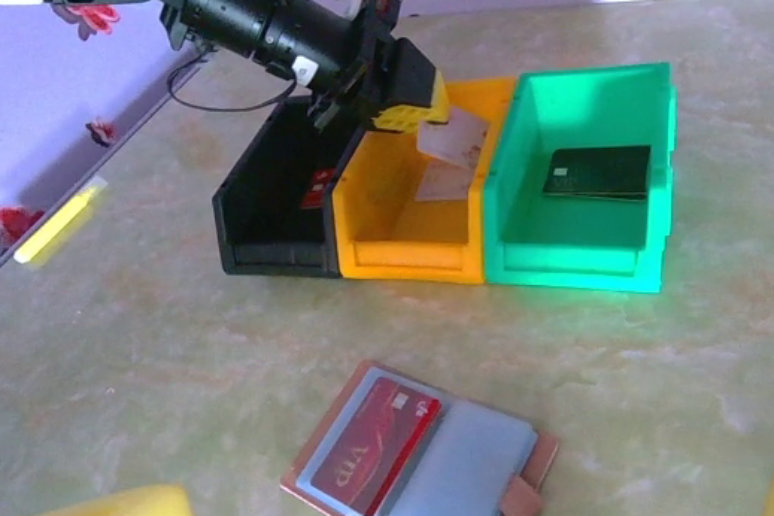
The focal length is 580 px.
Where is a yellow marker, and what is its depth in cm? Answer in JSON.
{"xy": [63, 222], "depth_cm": 67.8}
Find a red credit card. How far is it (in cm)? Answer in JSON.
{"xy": [384, 431], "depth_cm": 38.6}
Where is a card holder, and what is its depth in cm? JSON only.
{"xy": [457, 510], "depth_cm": 33.6}
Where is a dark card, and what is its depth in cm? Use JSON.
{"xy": [613, 173], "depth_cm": 48.4}
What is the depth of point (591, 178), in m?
0.487
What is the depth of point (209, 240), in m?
0.588
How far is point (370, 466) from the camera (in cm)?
37.3
